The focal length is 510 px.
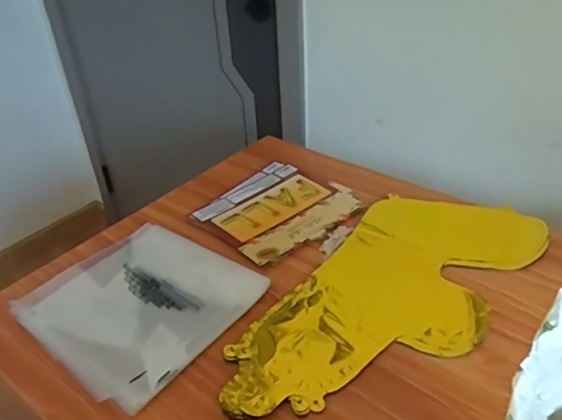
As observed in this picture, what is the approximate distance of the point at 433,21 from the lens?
104.8 cm

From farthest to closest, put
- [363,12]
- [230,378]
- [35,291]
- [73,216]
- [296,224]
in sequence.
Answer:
[73,216]
[363,12]
[296,224]
[35,291]
[230,378]

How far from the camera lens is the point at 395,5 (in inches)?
39.75

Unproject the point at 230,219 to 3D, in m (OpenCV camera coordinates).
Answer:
(-0.069, 0.013, 0.694)

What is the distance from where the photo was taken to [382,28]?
103.0 centimetres

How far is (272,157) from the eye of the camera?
82.4 cm

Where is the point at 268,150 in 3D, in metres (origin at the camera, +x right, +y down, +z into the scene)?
(-0.020, -0.100, 0.851)

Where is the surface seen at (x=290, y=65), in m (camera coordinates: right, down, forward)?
(0.019, -0.289, 1.015)

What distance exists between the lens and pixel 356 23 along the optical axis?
1.001 m

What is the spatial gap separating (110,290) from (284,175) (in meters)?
0.313

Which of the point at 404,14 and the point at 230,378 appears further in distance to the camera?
the point at 404,14

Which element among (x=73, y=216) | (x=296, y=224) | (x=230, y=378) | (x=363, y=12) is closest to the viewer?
(x=230, y=378)

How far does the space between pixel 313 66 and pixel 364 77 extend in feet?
0.460

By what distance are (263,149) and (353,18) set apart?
34.5cm

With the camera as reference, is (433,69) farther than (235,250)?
Yes

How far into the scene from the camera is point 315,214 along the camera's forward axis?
69.3 cm

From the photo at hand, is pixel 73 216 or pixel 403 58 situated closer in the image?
pixel 403 58

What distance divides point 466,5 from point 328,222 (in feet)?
2.119

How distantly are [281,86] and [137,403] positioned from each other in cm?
75.4

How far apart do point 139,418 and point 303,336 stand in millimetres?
175

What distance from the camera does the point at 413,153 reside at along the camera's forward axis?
121.4cm

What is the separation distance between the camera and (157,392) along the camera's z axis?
0.480m

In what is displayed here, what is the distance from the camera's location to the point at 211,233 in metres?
0.690
